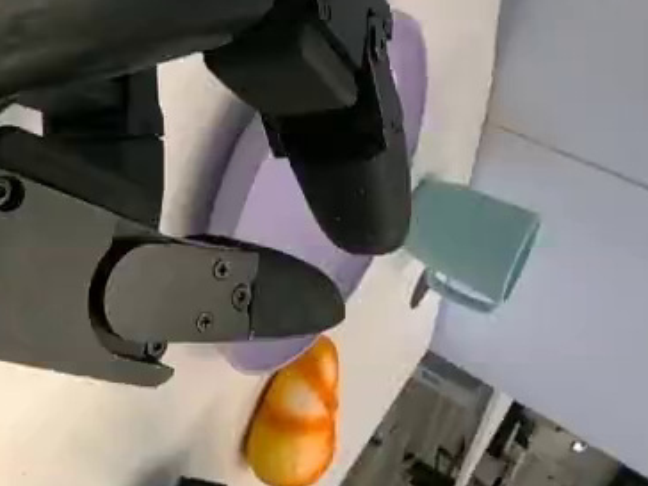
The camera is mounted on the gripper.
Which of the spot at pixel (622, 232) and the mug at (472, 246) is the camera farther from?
spot at pixel (622, 232)
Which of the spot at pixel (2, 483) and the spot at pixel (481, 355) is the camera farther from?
spot at pixel (481, 355)
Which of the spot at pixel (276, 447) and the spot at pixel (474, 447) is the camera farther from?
spot at pixel (474, 447)
